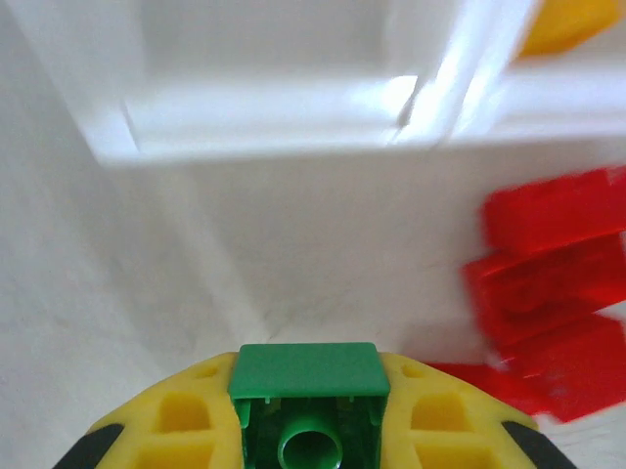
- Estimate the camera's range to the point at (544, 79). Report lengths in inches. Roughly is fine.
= 5
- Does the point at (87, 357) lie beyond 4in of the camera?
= yes
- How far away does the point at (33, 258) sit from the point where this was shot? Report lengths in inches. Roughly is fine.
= 6
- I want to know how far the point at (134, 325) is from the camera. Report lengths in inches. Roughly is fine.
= 6
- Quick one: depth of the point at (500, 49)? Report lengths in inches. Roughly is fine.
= 4
